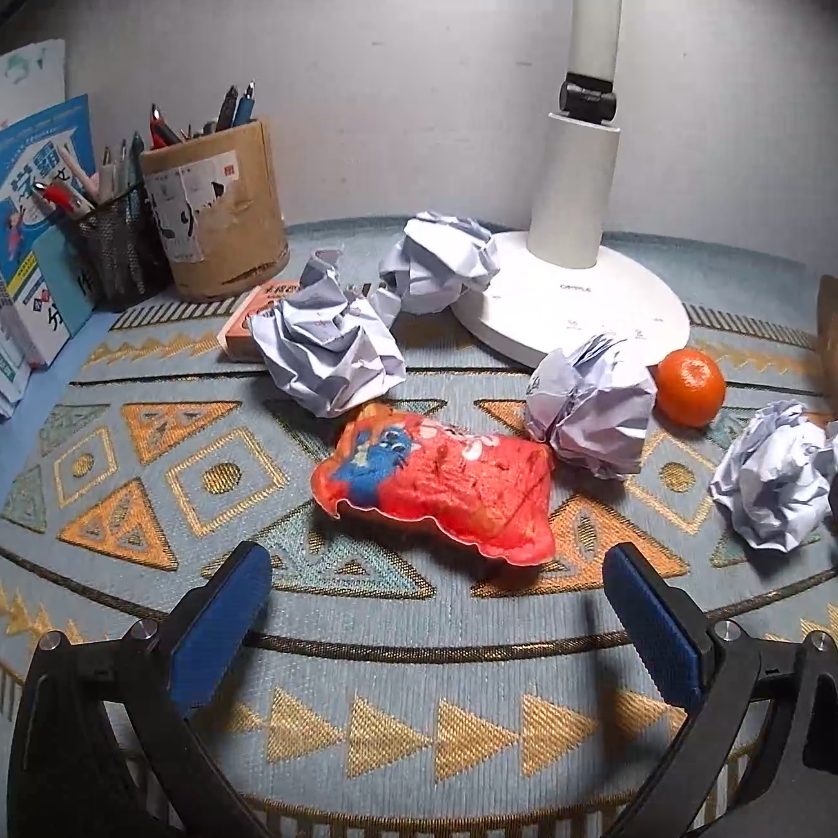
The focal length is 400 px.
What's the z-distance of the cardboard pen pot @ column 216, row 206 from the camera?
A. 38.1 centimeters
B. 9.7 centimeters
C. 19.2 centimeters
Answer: C
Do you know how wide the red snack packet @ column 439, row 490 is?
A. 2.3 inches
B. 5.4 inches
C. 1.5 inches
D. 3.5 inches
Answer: C
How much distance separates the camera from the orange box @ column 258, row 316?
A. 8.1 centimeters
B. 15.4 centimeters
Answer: B
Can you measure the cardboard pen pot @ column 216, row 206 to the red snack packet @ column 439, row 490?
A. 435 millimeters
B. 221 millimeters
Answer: B
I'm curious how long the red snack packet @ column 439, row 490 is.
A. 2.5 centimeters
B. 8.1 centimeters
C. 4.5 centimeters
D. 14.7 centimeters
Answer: B
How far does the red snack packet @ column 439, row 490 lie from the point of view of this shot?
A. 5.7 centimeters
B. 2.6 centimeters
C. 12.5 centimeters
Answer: C
